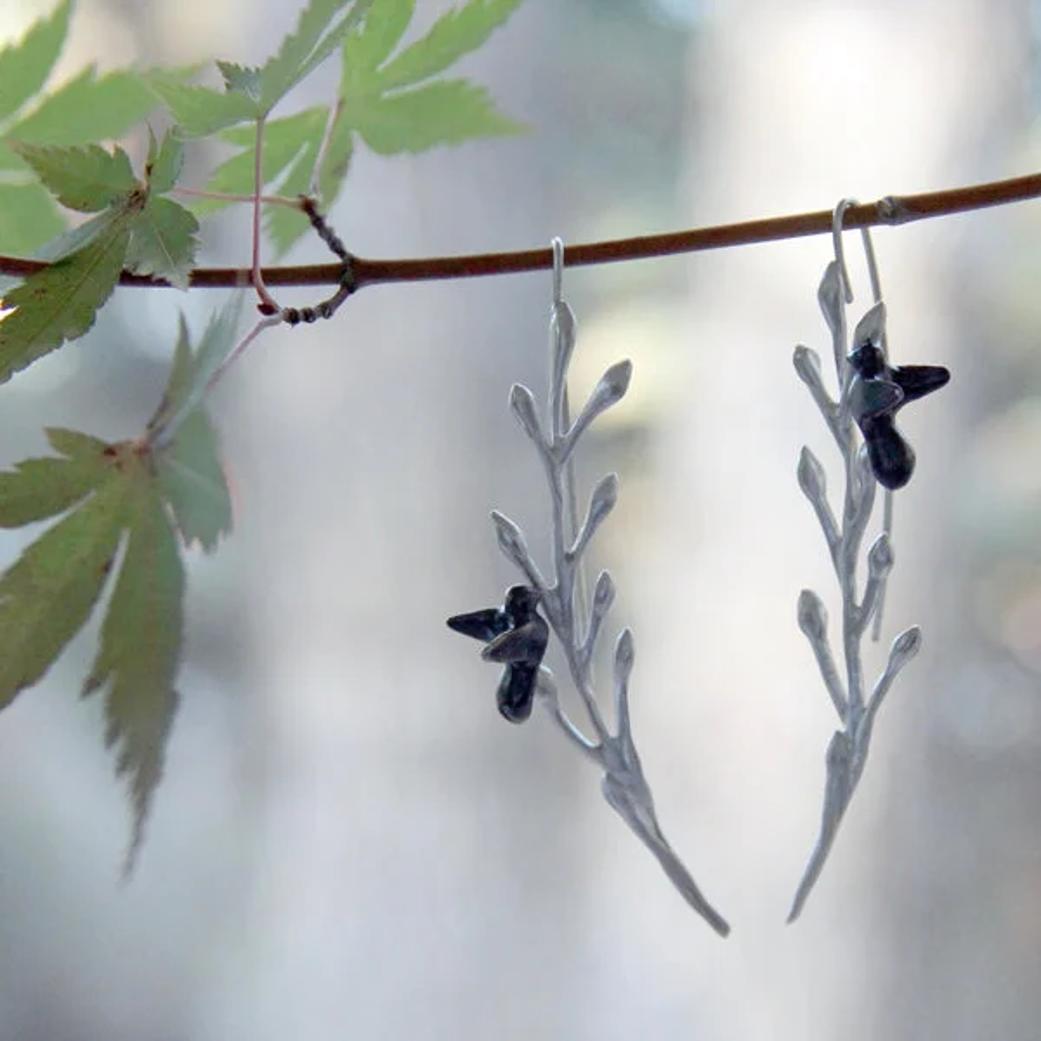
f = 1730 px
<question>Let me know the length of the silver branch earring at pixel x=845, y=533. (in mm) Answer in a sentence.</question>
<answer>At full length, the silver branch earring at pixel x=845, y=533 measures close to 63 mm.</answer>
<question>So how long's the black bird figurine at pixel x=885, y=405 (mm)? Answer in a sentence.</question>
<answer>Physically, the black bird figurine at pixel x=885, y=405 is about 12 mm in length.</answer>
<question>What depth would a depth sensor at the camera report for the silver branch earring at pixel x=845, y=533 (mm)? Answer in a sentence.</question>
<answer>The distance from the camera to the silver branch earring at pixel x=845, y=533 is 152 mm.</answer>
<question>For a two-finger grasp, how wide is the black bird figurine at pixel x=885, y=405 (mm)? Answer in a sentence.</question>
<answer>In reality, the black bird figurine at pixel x=885, y=405 is 9 mm wide.</answer>
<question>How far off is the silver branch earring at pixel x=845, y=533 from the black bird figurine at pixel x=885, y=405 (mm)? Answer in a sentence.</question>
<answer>The actual distance between the black bird figurine at pixel x=885, y=405 and the silver branch earring at pixel x=845, y=533 is close to 14 mm.</answer>
